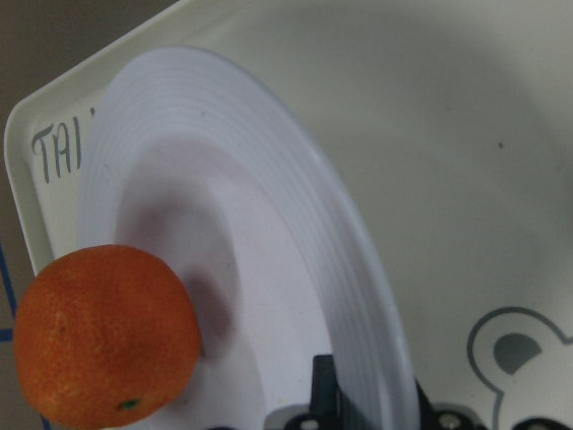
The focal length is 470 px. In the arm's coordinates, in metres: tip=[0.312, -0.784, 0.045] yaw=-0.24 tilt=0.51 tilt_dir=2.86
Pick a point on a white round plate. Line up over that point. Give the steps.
White round plate: pixel (203, 174)
Spot straight below the gripper: (400, 347)
Error right in the image ≈ -0.054 m
Error up in the image ≈ 0.072 m
Image right, in the arm's axes = (cos(yaw), sin(yaw)) = (cos(-0.24), sin(-0.24)) = (0.971, -0.238)
Image up, in the arm's axes = (-sin(yaw), cos(yaw)) = (0.238, 0.971)
Move = error right × image right + error up × image up = -0.054 × (0.971, -0.238) + 0.072 × (0.238, 0.971) = (-0.035, 0.083) m
New position = tip + move = (0.312, -0.784) + (-0.035, 0.083) = (0.277, -0.701) m
Distance to move = √((-0.035)² + 0.083²) = 0.090 m
Lined up before the move (within 0.02 m)? 0.090 ≥ 0.02, so no
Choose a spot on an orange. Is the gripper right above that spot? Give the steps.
Orange: pixel (106, 336)
Spot straight below the gripper: (400, 347)
Error right in the image ≈ -0.077 m
Error up in the image ≈ 0.018 m
Image right, in the arm's axes = (cos(yaw), sin(yaw)) = (cos(-0.24), sin(-0.24)) = (0.971, -0.238)
Image up, in the arm's axes = (-sin(yaw), cos(yaw)) = (0.238, 0.971)
Move = error right × image right + error up × image up = -0.077 × (0.971, -0.238) + 0.018 × (0.238, 0.971) = (-0.070, 0.036) m
New position = tip + move = (0.312, -0.784) + (-0.070, 0.036) = (0.242, -0.748) m
Distance to move = √((-0.070)² + 0.036²) = 0.079 m
Lined up (within 0.02 m)? 0.079 ≥ 0.02, so no
